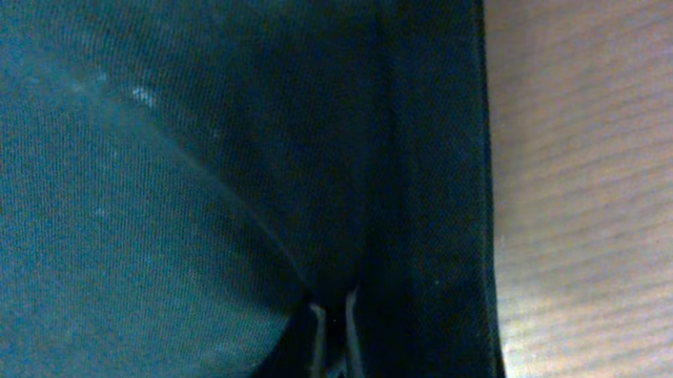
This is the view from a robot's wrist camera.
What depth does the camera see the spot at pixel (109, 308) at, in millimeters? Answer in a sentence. In camera coordinates, the spot at pixel (109, 308) has a depth of 99 mm.
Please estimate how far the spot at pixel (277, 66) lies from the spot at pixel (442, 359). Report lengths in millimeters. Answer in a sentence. The estimated distance from the spot at pixel (442, 359) to the spot at pixel (277, 66) is 93 mm.
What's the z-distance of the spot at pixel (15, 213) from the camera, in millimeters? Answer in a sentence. By my estimate, the spot at pixel (15, 213) is 93 mm from the camera.
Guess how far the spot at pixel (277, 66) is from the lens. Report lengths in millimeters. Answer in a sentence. The camera sees the spot at pixel (277, 66) at a depth of 80 mm.
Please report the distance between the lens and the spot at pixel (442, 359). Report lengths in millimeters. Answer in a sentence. The spot at pixel (442, 359) is at a depth of 99 mm.
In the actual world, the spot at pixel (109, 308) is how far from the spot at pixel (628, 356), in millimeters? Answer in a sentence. The straight-line distance between the spot at pixel (109, 308) and the spot at pixel (628, 356) is 150 mm.
